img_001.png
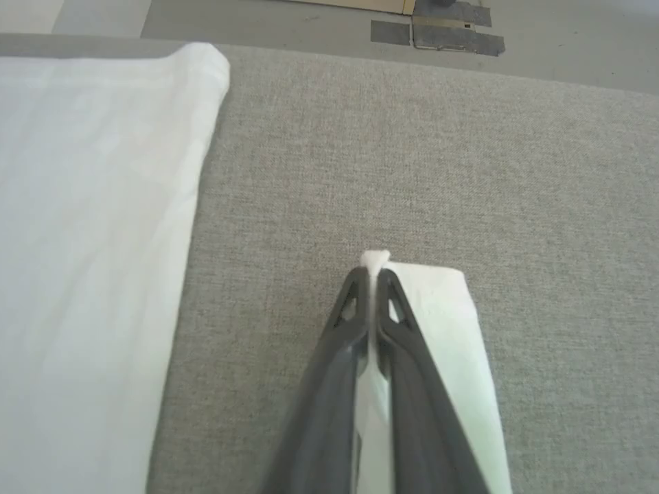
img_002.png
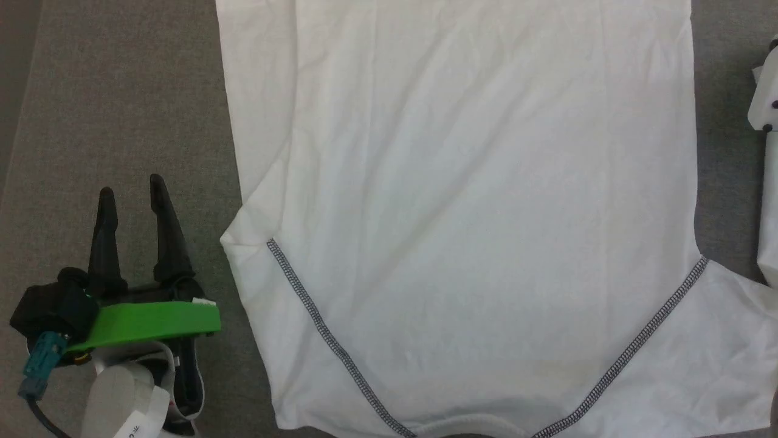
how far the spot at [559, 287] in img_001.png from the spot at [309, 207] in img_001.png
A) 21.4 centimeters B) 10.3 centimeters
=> B
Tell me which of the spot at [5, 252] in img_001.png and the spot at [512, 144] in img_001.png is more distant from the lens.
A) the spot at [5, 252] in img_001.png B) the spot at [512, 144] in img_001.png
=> B
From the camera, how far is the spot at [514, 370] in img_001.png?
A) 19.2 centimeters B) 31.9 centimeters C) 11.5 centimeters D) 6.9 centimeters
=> C
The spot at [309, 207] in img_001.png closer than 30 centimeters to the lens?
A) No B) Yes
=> B
